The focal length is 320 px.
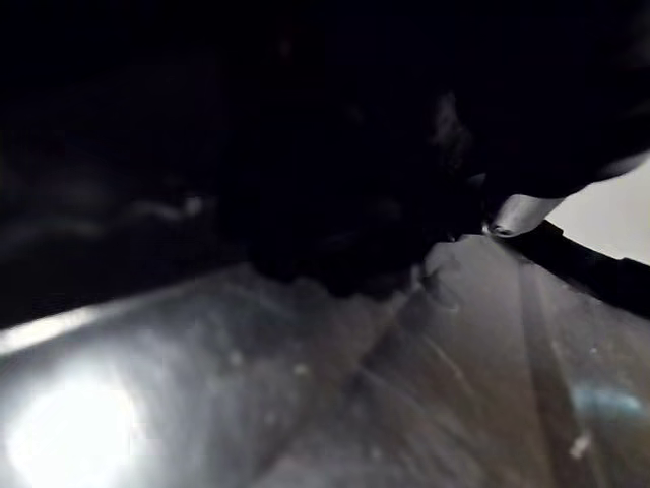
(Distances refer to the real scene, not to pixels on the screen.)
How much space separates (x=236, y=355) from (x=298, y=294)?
0.020 meters

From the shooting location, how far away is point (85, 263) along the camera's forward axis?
5.3cm

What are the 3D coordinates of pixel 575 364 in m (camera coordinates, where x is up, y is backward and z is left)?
(-0.035, -0.110, -0.084)

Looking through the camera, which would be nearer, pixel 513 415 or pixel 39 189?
pixel 39 189

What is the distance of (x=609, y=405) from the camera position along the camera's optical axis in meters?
0.101

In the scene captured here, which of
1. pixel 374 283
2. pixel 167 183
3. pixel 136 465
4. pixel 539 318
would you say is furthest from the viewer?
pixel 539 318

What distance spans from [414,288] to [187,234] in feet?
0.199

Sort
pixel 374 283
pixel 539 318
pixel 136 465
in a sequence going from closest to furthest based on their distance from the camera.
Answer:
pixel 136 465 → pixel 374 283 → pixel 539 318

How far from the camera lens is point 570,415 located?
87 mm

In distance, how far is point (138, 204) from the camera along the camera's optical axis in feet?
0.199

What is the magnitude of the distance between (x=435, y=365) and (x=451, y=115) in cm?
5.7

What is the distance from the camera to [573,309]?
142 millimetres

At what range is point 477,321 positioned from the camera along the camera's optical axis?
0.095 m

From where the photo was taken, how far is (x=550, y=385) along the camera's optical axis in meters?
0.092

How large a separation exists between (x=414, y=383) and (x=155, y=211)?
0.063 meters

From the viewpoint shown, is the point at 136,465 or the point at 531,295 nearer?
the point at 136,465

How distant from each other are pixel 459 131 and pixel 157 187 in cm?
6.7

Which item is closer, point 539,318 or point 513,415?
point 513,415

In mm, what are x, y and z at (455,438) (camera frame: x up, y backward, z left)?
(-35, -63, -24)

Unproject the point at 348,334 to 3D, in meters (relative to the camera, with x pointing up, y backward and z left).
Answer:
(-0.016, -0.069, -0.004)

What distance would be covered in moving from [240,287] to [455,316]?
0.061 metres

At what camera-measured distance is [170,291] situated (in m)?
0.057

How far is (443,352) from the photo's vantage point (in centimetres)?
7.8
